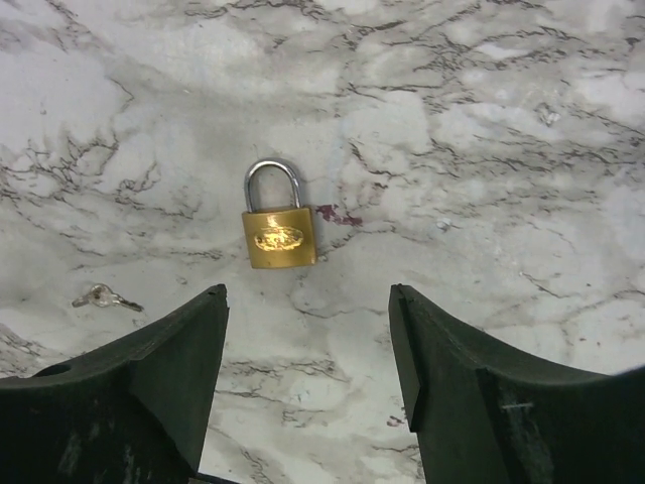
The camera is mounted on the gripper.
Teleop here, how wide is the brass padlock at [280, 239] so I can set the jaws (mm)? Just the number.
37
Need the brass padlock at [280, 239]'s length. Measure in mm. Just the number.
57
Estimate the camera's range to the small silver key at [102, 296]. Measure in mm. Just the number.
248
